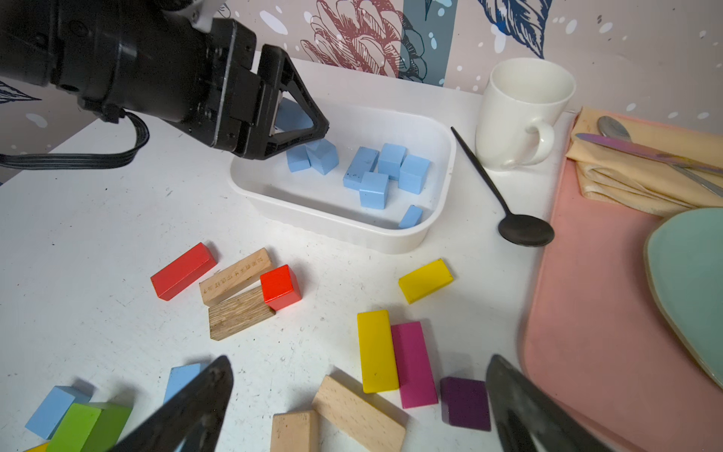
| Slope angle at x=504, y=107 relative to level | 85 degrees |
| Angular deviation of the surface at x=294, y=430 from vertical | 89 degrees |
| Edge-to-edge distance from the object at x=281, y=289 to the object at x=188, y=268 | 7.5 centimeters |
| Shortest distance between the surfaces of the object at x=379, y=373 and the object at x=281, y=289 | 6.4 centimeters |
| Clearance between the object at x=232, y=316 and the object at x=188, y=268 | 5.0 centimeters |
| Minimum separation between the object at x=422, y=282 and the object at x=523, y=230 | 7.2 centimeters |
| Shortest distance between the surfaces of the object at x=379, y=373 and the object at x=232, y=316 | 8.5 centimeters |
